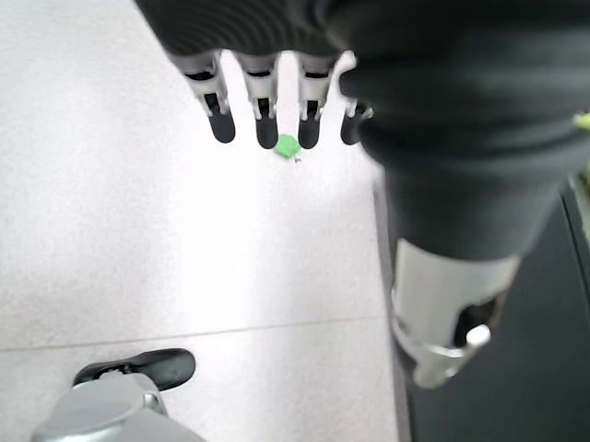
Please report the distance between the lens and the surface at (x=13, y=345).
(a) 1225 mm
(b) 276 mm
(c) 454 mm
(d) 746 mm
(c) 454 mm
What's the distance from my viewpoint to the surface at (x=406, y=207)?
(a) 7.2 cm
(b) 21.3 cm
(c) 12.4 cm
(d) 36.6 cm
(a) 7.2 cm
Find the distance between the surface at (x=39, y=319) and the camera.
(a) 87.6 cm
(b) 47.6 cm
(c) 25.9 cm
(b) 47.6 cm
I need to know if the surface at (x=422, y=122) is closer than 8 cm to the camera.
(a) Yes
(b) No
(a) Yes
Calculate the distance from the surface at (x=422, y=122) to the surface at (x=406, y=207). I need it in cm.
2.1 cm
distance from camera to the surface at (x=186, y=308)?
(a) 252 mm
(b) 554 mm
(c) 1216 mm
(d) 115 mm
(b) 554 mm
